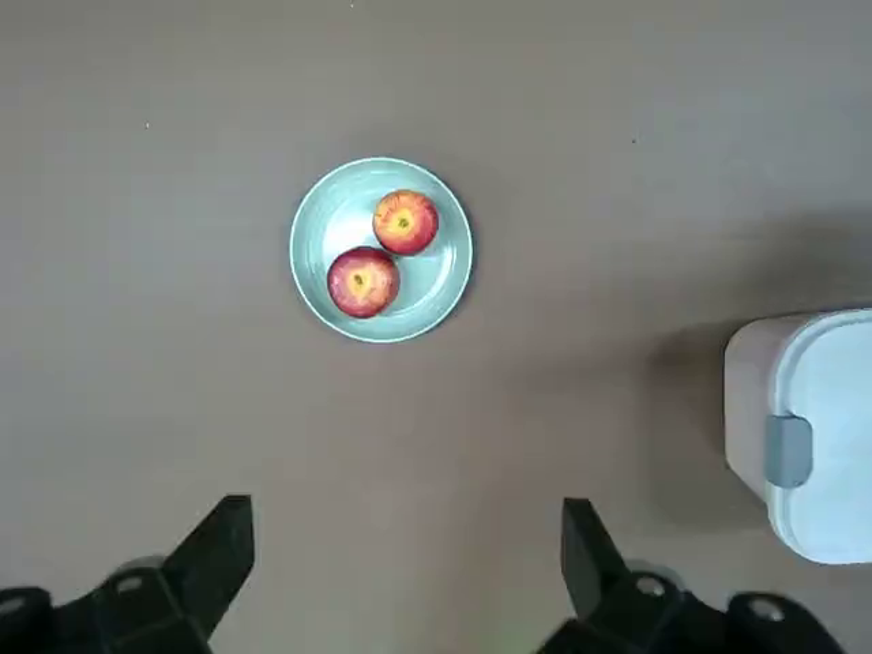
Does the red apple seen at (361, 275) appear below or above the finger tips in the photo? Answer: Above
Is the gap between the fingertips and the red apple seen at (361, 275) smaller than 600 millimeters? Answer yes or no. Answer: Yes
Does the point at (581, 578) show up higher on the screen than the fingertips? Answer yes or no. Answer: No
